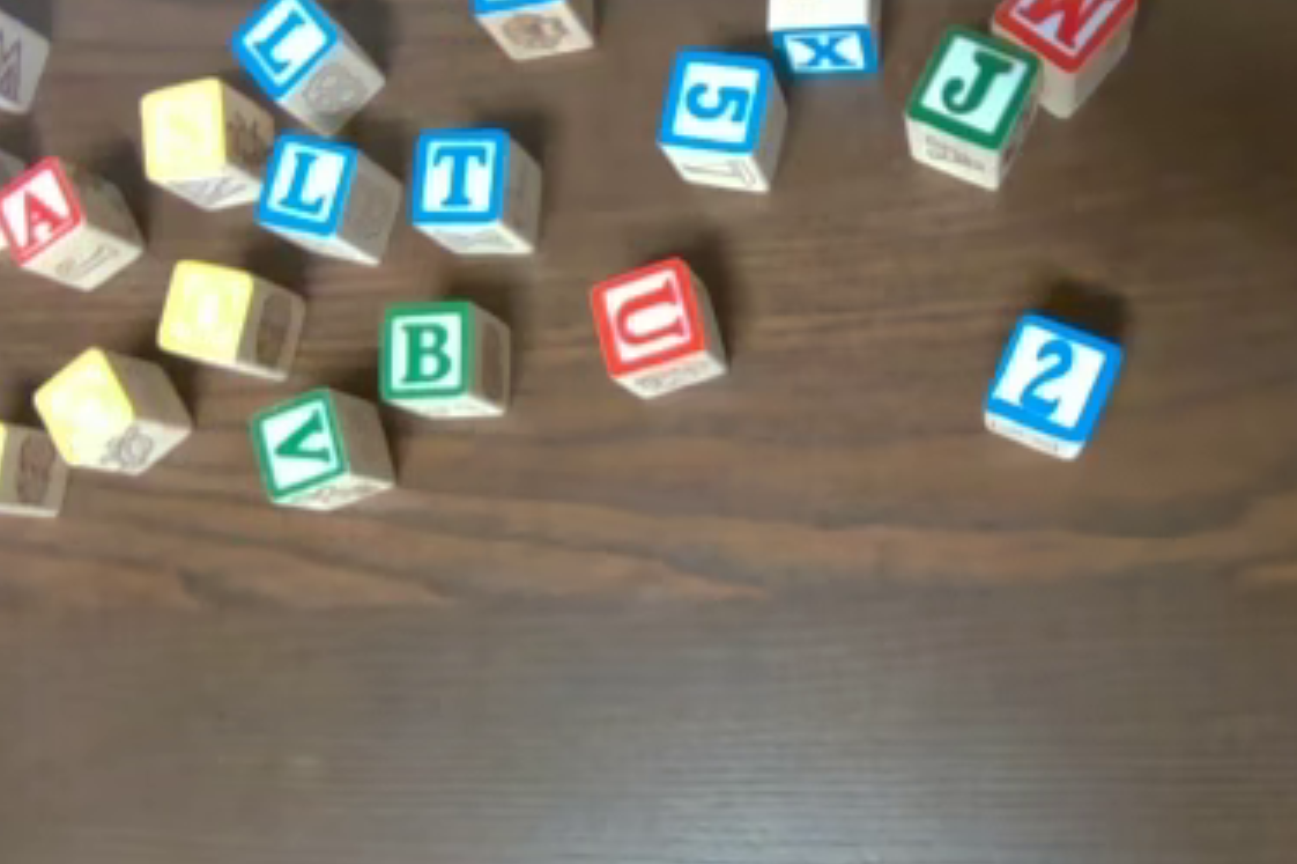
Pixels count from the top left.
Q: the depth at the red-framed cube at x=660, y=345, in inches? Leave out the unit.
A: 13.1
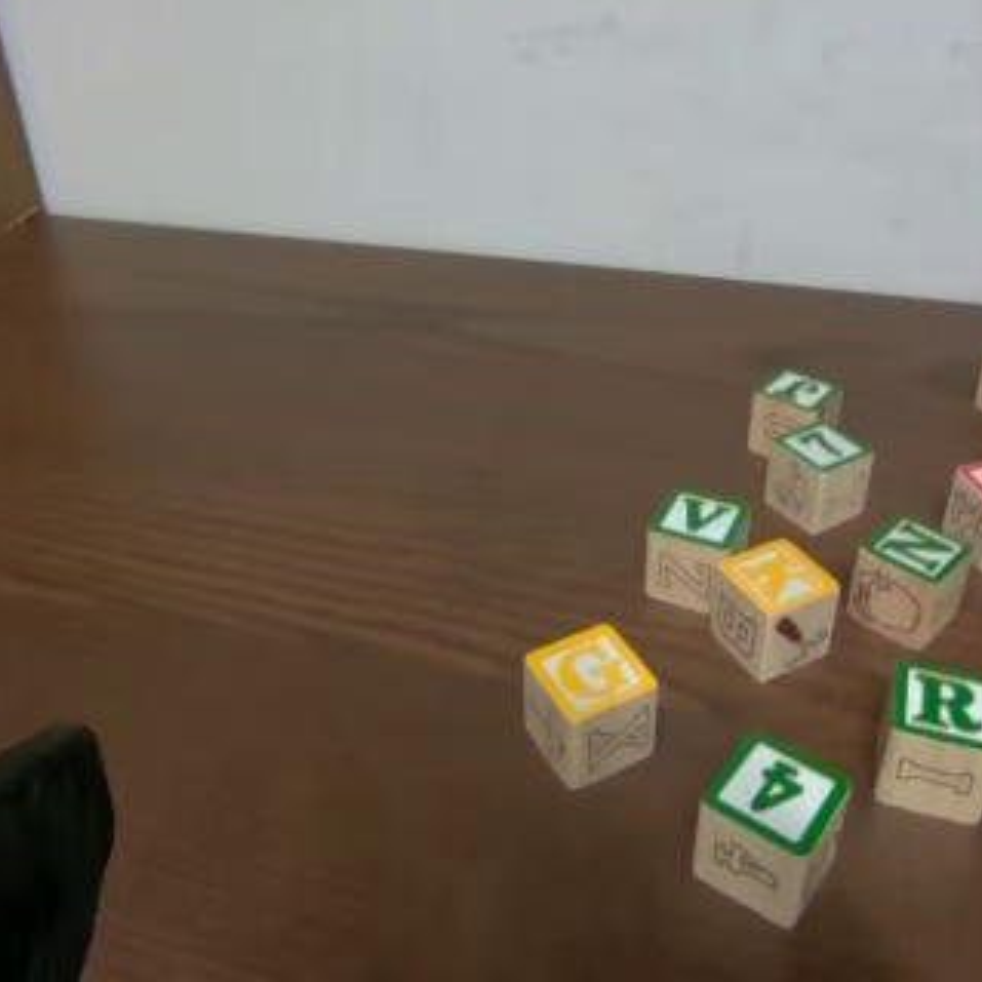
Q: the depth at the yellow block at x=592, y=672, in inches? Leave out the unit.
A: 11.5
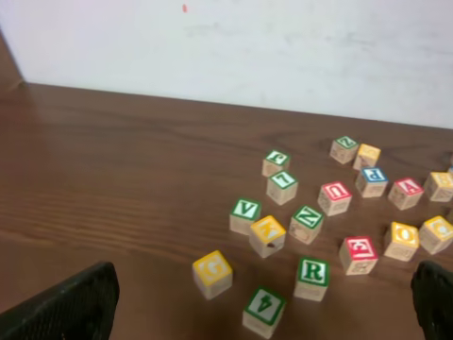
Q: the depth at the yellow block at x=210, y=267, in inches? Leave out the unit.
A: 12.1
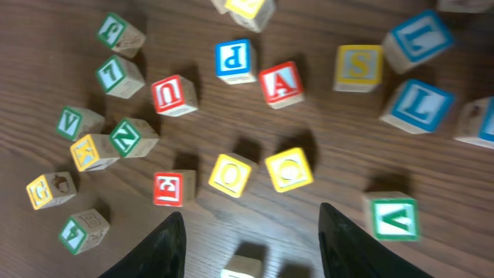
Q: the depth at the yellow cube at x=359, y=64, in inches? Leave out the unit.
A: 7.5
